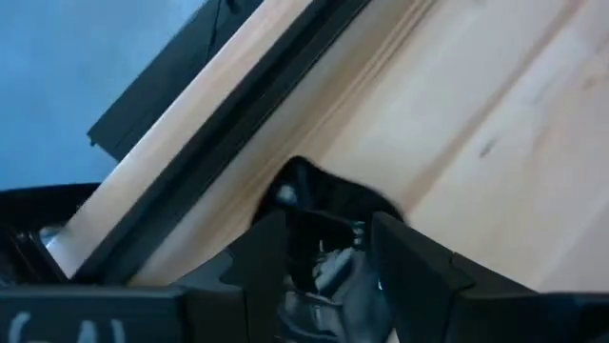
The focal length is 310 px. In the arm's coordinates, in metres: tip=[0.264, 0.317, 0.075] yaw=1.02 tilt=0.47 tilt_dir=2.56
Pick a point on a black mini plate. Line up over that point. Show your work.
Black mini plate: pixel (324, 194)
Where the gripper would land: (325, 222)
Offset right in the picture ~ -0.001 m
Offset up in the picture ~ 0.015 m
Picture right, in the arm's axes = (cos(yaw), sin(yaw)) = (cos(1.02), sin(1.02)) = (0.523, 0.852)
Picture up, in the arm's axes = (-sin(yaw), cos(yaw)) = (-0.852, 0.523)
Move = offset right * picture right + offset up * picture up = -0.001 * (0.523, 0.852) + 0.015 * (-0.852, 0.523) = (-0.013, 0.007) m
Target = tip + move = (0.264, 0.317) + (-0.013, 0.007) = (0.251, 0.324) m
Length of the move = sqrt((-0.013)**2 + 0.007**2) = 0.015 m
Lined up already (within 0.02 m)? 0.015 < 0.02, so yes
